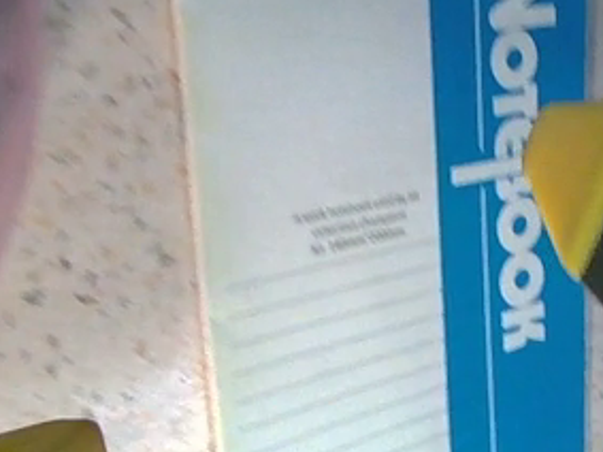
(1) dist point (410, 71) to the notebook at pixel (335, 276)?
Solution: They're about 2.5 inches apart.
(2) What's the depth of the notebook at pixel (335, 276) in this frame?
Solution: Estimated at 9.4 inches.
(3) Say whether point (548, 389) is located less than 7.7 inches from the camera that shot this.
Solution: no
(4) How far does point (324, 84) lie from the point of view of this shot?
Solution: Its depth is about 8.9 inches.
(5) Along the viewing direction, how far away is point (197, 152)?
Solution: That's 8.4 inches.
(6) Point (410, 71) — depth?
Solution: That's 9.4 inches.
